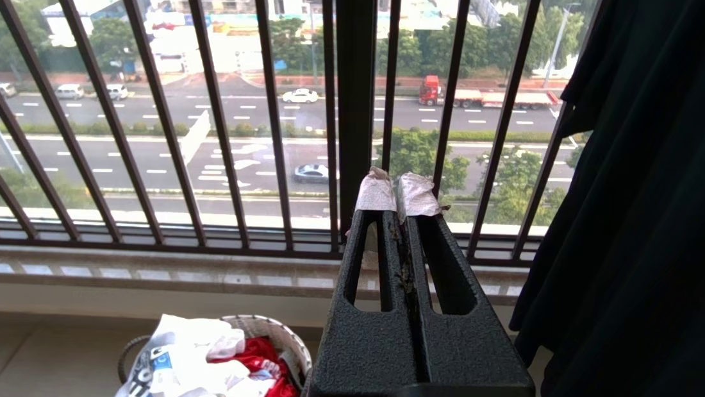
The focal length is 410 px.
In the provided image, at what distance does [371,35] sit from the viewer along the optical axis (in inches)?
32.34

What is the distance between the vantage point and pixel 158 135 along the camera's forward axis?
1003 millimetres

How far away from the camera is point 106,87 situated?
92.0cm

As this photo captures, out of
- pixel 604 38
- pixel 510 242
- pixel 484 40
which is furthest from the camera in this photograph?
pixel 510 242

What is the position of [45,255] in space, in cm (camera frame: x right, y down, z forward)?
(-90.9, 16.9, 122.7)

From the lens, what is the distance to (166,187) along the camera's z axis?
1.115 m

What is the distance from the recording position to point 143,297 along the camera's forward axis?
1.224 meters

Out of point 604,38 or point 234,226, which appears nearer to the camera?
point 604,38

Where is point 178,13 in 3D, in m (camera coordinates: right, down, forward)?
(-0.340, -0.360, 0.811)

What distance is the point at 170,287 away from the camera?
46.49 inches

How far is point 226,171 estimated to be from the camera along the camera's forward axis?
3.359 feet

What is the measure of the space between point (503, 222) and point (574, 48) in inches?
19.25

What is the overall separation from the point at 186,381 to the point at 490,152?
2.604 ft

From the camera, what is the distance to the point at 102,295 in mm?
1229

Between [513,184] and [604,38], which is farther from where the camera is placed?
[513,184]

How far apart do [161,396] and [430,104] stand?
2.533ft

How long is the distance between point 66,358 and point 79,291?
0.196 metres

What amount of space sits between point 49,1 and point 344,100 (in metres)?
0.600

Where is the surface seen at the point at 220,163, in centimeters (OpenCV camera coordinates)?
(-33.5, -8.8, 105.2)

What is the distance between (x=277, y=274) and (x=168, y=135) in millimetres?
468

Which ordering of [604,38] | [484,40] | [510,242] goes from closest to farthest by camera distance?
1. [604,38]
2. [484,40]
3. [510,242]

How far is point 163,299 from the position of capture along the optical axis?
1224 mm

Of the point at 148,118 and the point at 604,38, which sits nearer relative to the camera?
the point at 604,38
